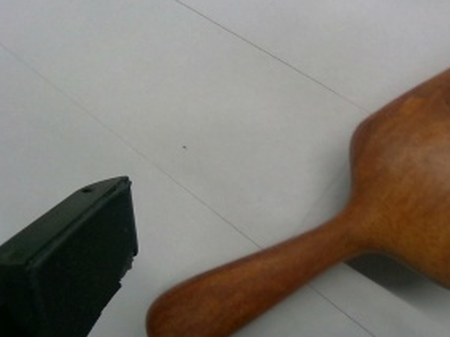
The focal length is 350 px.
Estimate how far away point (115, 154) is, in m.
0.191
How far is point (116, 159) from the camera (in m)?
0.190
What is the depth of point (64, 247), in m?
0.064
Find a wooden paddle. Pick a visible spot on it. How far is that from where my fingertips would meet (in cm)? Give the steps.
Where the fingertips would meet: at (298, 191), depth ≈ 11.2 cm
Wooden paddle: at (444, 178), depth ≈ 13.0 cm
Ahead = object depth - fingertip depth = 13.0 - 11.2 = 1.8 cm
Right of the fingertips ≈ 5.7 cm
Down from the fingertips ≈ -0.4 cm
Distance = sqrt(ahead^2 + right^2 + down^2) = sqrt(1.8^2 + 5.7^2 + (-0.4)^2) = 6.0 cm
